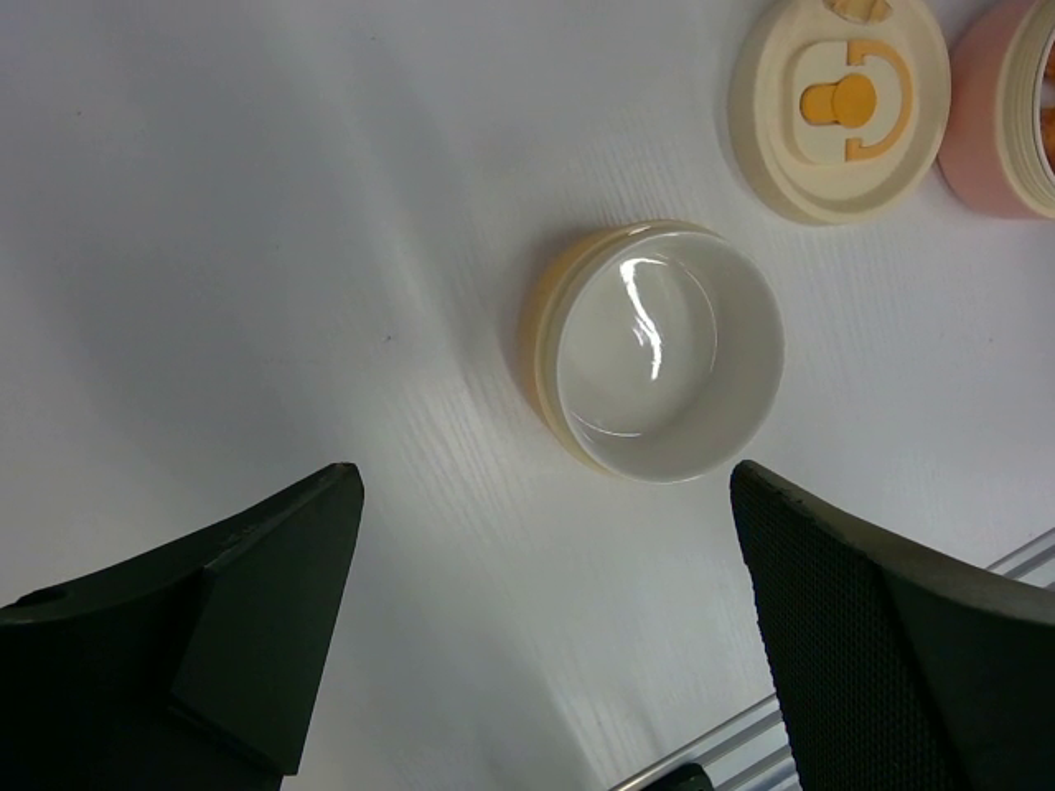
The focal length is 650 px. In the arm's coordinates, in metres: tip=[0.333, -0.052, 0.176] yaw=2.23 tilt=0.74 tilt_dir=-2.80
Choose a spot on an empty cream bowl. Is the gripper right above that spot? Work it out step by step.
Empty cream bowl: pixel (660, 355)
Going straight down, the gripper lands at: (452, 380)
Error right in the picture ≈ 0.101 m
Error up in the picture ≈ 0.009 m
Picture right, in the arm's axes = (cos(yaw), sin(yaw)) = (cos(2.23), sin(2.23)) = (-0.612, 0.790)
Picture up, in the arm's axes = (-sin(yaw), cos(yaw)) = (-0.790, -0.612)
Move = error right × picture right + error up × picture up = 0.101 × (-0.612, 0.790) + 0.009 × (-0.790, -0.612) = (-0.069, 0.074) m
Target = tip + move = (0.333, -0.052) + (-0.069, 0.074) = (0.264, 0.022) m
Distance to move = √((-0.069)² + 0.074²) = 0.101 m
Lined up (within 0.02 m)? 0.101 ≥ 0.02, so no
